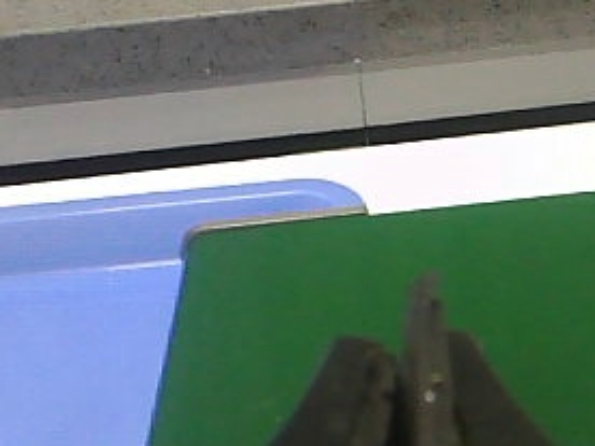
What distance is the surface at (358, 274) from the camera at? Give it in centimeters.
42.4 centimeters
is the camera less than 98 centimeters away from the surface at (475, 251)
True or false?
True
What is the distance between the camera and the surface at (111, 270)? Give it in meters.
0.561 meters
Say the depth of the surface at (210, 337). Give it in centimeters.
40.6 centimeters
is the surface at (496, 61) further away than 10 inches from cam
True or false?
True
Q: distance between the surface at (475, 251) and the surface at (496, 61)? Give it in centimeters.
21.6 centimeters
